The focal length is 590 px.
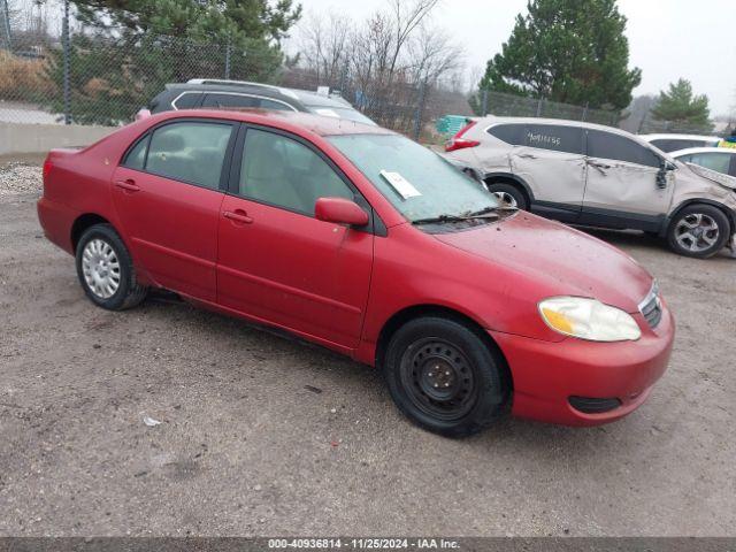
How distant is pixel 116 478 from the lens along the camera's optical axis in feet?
8.73

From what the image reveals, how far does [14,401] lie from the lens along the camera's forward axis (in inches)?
124

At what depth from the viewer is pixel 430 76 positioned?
73.3 ft

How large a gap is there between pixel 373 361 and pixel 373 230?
0.75m

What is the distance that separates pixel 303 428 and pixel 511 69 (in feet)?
82.7

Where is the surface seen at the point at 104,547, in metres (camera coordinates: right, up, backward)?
(-1.02, -1.05, -2.28)

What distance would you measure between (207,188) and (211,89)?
195 inches

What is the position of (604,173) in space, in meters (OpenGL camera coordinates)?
(3.29, 1.43, -8.20)

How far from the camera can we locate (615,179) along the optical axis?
8.18 metres

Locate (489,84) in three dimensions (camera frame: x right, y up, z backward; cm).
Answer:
(537, 848, -2611)

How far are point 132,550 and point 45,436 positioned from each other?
0.95 meters

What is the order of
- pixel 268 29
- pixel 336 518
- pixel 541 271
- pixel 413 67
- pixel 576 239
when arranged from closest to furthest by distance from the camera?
pixel 336 518
pixel 541 271
pixel 576 239
pixel 268 29
pixel 413 67

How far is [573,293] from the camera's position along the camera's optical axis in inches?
115

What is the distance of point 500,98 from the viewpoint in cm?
2020

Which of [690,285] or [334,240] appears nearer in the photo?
[334,240]

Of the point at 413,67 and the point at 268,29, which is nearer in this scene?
the point at 268,29

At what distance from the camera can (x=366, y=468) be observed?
2.89 m

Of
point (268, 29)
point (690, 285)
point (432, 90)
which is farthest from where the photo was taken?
point (432, 90)

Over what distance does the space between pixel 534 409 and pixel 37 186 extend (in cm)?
849

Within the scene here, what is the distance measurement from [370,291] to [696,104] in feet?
150

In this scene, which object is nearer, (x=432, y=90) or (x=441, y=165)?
(x=441, y=165)

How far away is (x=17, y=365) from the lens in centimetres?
354

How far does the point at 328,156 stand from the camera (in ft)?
11.3
